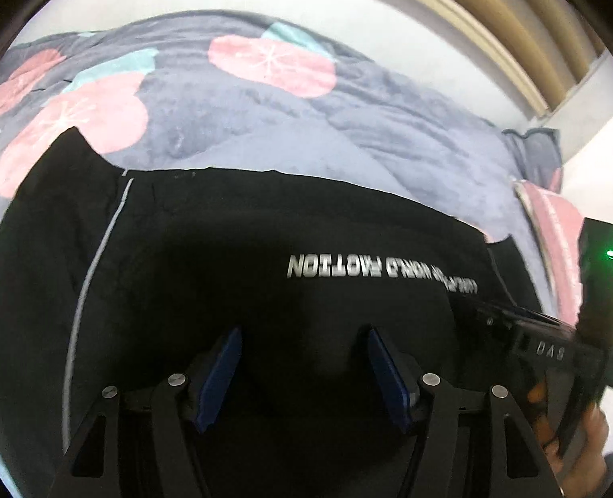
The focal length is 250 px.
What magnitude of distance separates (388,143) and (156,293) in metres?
0.323

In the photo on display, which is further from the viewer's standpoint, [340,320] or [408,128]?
[408,128]

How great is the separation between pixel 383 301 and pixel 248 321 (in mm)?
70

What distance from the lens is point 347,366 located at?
0.349ft

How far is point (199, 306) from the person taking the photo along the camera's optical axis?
116 millimetres

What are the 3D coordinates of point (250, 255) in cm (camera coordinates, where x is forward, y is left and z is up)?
(12.6, 2.9, -0.3)

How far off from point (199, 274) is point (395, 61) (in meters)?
0.616

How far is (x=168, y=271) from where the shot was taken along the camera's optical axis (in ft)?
0.401

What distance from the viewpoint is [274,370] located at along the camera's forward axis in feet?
0.341

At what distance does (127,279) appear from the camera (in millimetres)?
117

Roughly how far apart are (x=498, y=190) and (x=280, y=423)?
0.576m

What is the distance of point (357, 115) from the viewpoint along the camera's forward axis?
1.022 ft

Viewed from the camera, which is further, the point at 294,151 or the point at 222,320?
the point at 294,151

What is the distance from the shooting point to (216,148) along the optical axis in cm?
20.7

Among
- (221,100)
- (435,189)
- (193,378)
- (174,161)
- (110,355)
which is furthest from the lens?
(435,189)

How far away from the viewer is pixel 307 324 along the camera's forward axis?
11.3cm

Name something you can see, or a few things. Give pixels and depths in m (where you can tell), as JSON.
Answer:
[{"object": "grey-blue bedspread", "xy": [272, 124], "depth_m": 0.245}, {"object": "pink pillow", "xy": [561, 232]}, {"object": "large black garment", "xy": [248, 248], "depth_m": 0.128}]

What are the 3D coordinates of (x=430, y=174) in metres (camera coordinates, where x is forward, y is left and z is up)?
(0.315, -0.179, 0.111)
